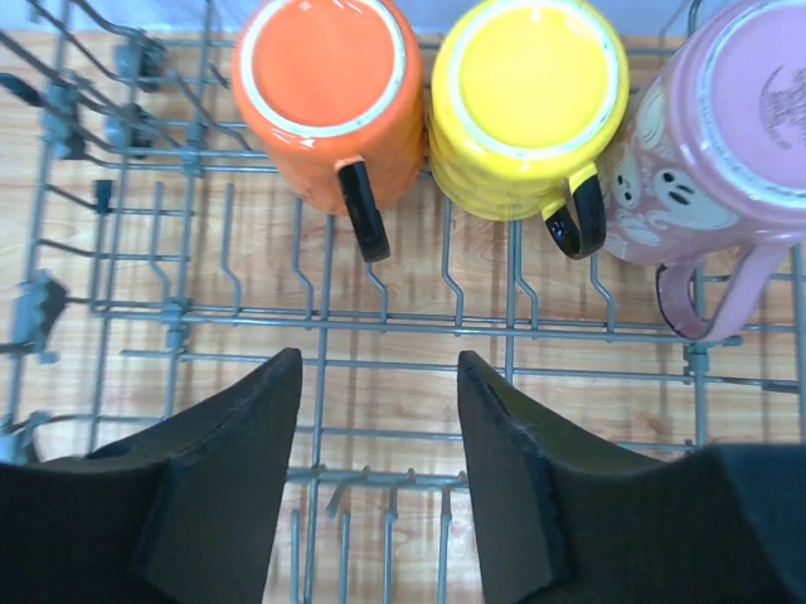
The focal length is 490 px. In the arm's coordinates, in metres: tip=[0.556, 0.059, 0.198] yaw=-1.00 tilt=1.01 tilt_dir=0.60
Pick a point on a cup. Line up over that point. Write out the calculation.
Cup: at (703, 166)
Spot straight below the gripper: (399, 367)
Error right in the image ≈ 0.113 m
Error up in the image ≈ 0.069 m
Image right, in the arm's axes = (cos(yaw), sin(yaw)) = (cos(-1.00), sin(-1.00)) = (0.540, -0.841)
Image up, in the arm's axes = (-sin(yaw), cos(yaw)) = (0.841, 0.540)
Move = error right × image right + error up × image up = 0.113 × (0.540, -0.841) + 0.069 × (0.841, 0.540) = (0.119, -0.058) m
Target = tip + move = (0.556, 0.059) + (0.119, -0.058) = (0.675, 0.001) m
Length of the move = √(0.119² + (-0.058)²) = 0.132 m
Lined up already (within 0.02 m)? 0.132 ≥ 0.02, so no
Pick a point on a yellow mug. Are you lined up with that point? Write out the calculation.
Yellow mug: at (530, 82)
Spot straight below the gripper: (399, 367)
Error right in the image ≈ 0.059 m
Error up in the image ≈ 0.116 m
Image right, in the arm's axes = (cos(yaw), sin(yaw)) = (cos(-1.00), sin(-1.00)) = (0.540, -0.841)
Image up, in the arm's axes = (-sin(yaw), cos(yaw)) = (0.841, 0.540)
Move = error right × image right + error up × image up = 0.059 × (0.540, -0.841) + 0.116 × (0.841, 0.540) = (0.129, 0.013) m
Target = tip + move = (0.556, 0.059) + (0.129, 0.013) = (0.685, 0.072) m
Length of the move = √(0.129² + 0.013²) = 0.130 m
Lined up (within 0.02 m)? 0.130 ≥ 0.02, so no
